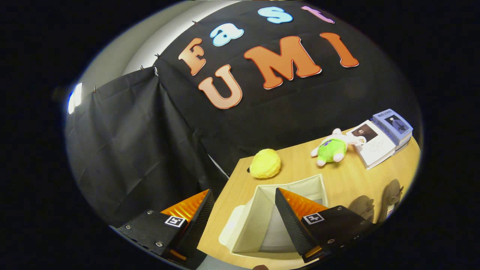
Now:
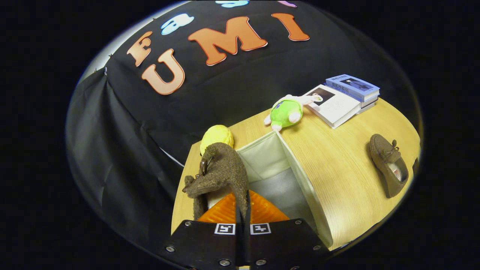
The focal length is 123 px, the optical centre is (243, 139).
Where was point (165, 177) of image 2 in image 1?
[206, 181]
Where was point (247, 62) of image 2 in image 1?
[302, 89]
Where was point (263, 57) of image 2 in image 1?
[316, 85]
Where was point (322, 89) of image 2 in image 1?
[368, 126]
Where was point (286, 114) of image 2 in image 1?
[332, 153]
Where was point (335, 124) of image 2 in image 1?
[370, 166]
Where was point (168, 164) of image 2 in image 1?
[212, 170]
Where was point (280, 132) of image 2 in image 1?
[323, 167]
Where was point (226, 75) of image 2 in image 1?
[282, 100]
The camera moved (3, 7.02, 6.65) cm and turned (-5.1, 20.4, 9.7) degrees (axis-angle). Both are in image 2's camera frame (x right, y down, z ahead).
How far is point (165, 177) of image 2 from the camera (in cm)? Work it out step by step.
Same point in image 1: (206, 181)
Lens distortion: too large to triangulate
Depth ≈ 75.8 cm
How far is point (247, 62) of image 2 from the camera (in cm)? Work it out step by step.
Same point in image 1: (302, 89)
Lens distortion: too large to triangulate
Depth ≈ 53.0 cm
